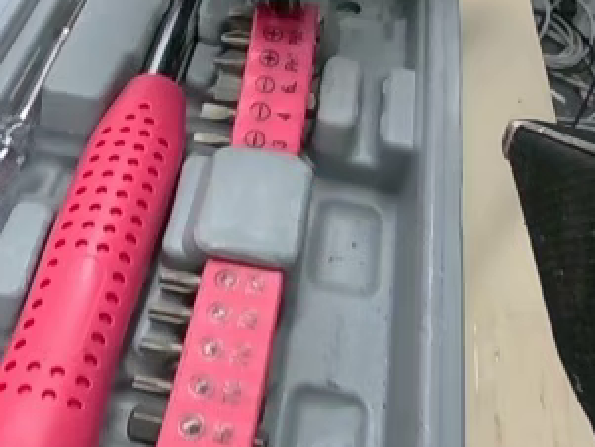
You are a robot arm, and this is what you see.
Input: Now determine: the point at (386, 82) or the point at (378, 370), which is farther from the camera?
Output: point at (386, 82)
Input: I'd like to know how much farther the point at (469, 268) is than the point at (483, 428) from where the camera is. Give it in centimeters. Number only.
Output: 2.7
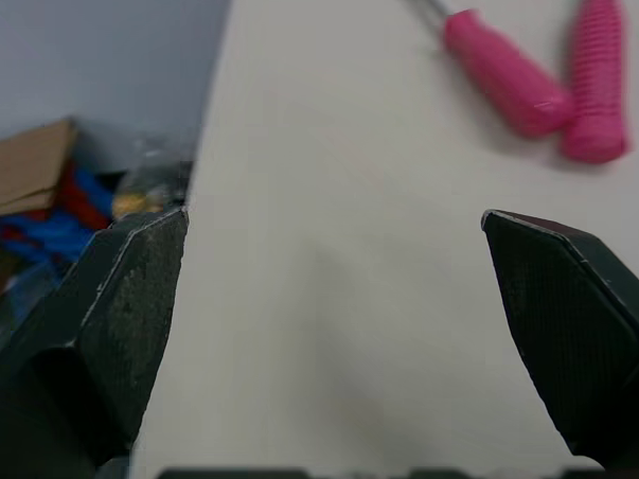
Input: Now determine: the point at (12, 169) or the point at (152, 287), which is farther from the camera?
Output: point at (12, 169)
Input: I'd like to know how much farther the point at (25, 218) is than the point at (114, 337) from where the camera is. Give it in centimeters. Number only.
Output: 82.7
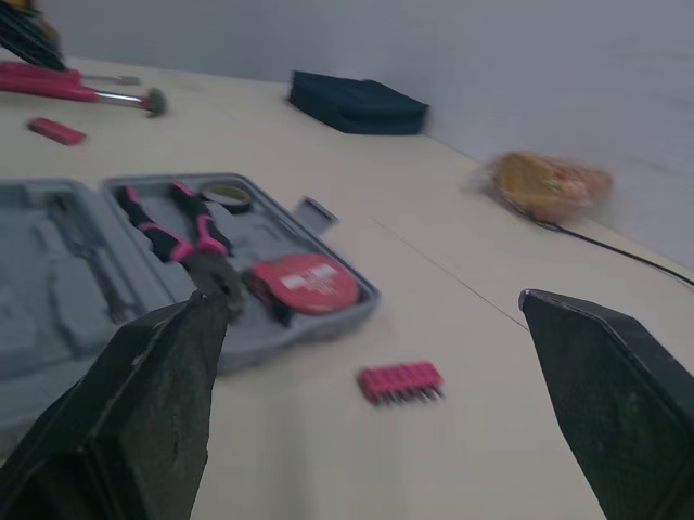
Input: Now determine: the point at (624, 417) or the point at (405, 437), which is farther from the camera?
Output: point at (405, 437)
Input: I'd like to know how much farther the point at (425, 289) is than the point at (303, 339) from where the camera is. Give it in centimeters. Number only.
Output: 10.1
